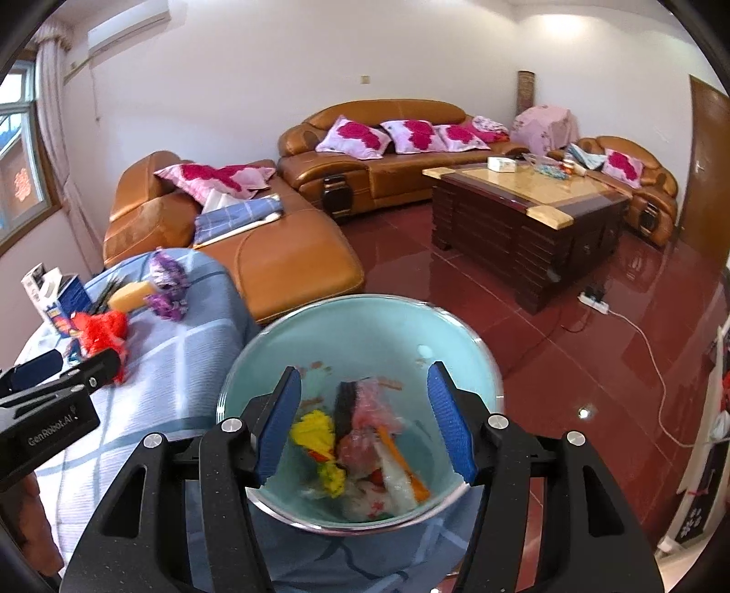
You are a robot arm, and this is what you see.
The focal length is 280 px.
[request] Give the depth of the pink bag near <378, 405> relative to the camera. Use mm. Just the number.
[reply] 279
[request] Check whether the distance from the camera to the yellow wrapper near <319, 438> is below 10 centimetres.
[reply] no
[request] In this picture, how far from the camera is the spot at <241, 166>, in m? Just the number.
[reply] 1.677
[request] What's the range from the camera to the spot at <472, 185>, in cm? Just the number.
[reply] 109.7
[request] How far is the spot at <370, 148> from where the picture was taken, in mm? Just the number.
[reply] 1892
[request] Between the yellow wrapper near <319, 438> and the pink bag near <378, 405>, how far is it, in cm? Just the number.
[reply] 7.8
